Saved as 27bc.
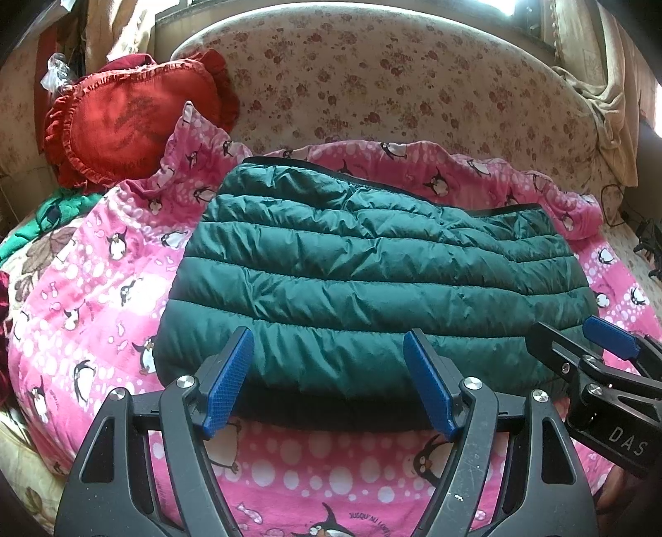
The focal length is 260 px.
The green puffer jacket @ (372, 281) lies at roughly 175 mm from the camera.
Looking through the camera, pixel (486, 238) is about 212 mm away.
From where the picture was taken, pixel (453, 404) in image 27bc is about 61 mm away.
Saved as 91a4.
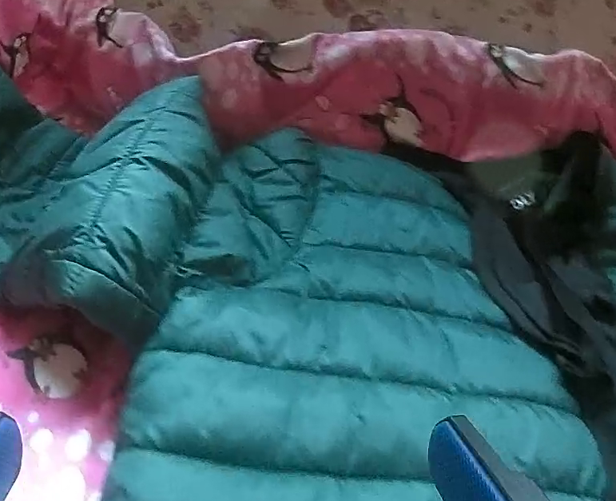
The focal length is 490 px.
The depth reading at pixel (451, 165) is 355 mm.
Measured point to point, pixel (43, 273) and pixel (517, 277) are 261 mm apart.
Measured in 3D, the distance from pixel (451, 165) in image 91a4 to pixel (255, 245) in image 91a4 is 173 mm.
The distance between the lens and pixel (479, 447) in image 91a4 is 97 mm.
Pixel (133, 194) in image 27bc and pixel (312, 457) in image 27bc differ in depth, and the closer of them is pixel (312, 457) in image 27bc.
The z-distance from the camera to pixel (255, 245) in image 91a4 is 269 mm.
